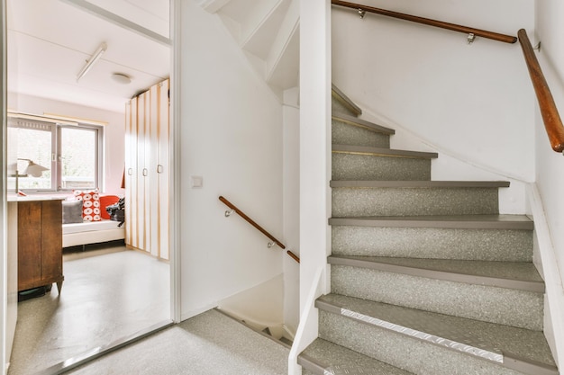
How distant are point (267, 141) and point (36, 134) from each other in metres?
4.62

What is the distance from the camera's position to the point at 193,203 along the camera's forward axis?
81.7 inches

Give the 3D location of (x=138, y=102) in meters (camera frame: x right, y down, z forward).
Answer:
(-2.40, -1.43, 4.29)

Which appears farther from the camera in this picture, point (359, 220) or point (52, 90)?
point (52, 90)

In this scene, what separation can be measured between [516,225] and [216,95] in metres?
2.20

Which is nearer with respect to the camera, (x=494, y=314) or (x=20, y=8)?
(x=494, y=314)

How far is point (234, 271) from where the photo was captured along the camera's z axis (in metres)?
2.43

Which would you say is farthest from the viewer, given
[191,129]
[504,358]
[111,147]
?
[111,147]

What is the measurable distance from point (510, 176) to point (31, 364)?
10.4 ft

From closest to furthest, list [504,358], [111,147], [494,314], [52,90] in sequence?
1. [504,358]
2. [494,314]
3. [52,90]
4. [111,147]

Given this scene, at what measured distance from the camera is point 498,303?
1053mm

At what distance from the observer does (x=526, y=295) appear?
1013 millimetres

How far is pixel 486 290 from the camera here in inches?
41.9

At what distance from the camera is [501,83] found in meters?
1.74

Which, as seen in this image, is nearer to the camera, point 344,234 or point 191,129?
point 344,234

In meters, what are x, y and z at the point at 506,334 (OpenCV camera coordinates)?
(0.86, 0.56, 0.99)

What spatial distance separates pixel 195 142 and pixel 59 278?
192 centimetres

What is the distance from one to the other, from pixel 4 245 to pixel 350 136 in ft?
6.76

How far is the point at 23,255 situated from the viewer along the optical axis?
2.22 metres

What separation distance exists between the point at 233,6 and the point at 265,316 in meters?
2.98

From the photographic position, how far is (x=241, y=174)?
250cm

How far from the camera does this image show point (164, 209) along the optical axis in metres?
3.61

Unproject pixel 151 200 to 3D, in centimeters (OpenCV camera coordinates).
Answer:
(-194, 20, 384)
